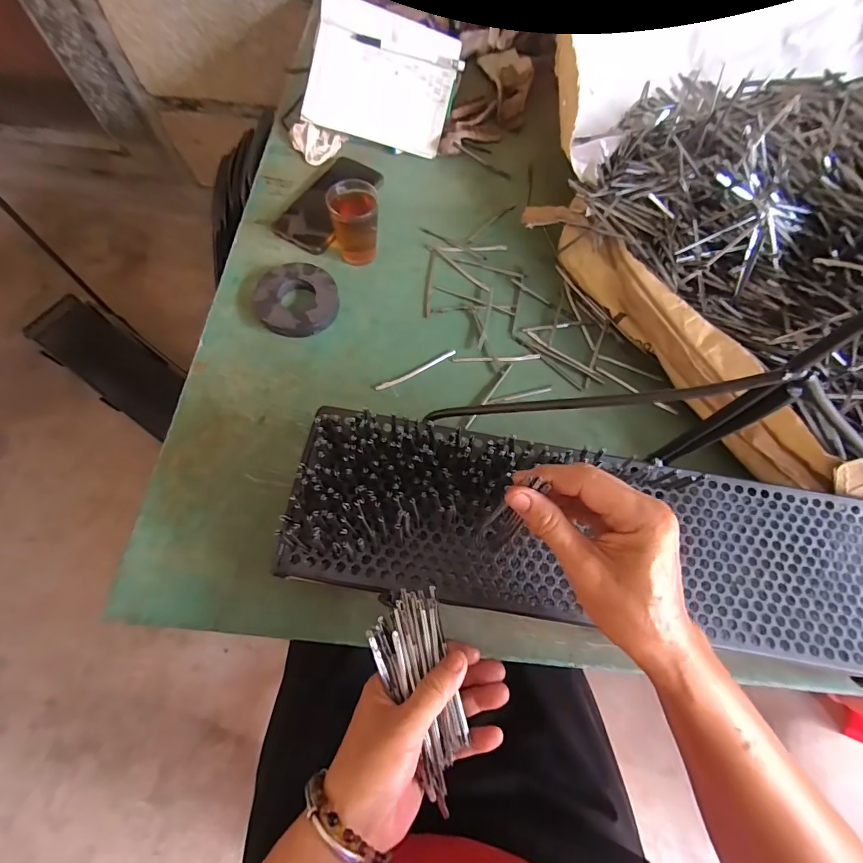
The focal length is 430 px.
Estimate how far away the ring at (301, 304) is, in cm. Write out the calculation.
Edges: (252, 300), (339, 300)
Real span across the line of sight ≈ 10.5 cm
Span in the image = 339 − 252 = 87 px
Distance from the camera = focal length × real span / span in the image = 430 × 10.5 / 87 = 51.9 cm
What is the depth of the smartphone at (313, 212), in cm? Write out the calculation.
Edges: (360, 163), (292, 244)
Real span across the line of sight ≈ 14.3 cm
Span in the image = √((360 − 292)² + (244 − 163)²) = 106 px
Distance from the camera = focal length × real span / span in the image = 430 × 14.3 / 106 = 58.0 cm
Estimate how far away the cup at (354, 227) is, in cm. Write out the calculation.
Edges: (348, 179), (362, 266)
Real span across the line of sight ≈ 10.6 cm
Span in the image = √((362 − 348)² + (266 − 179)²) = 88 px
Distance from the camera = focal length × real span / span in the image = 430 × 10.6 / 88 = 51.8 cm
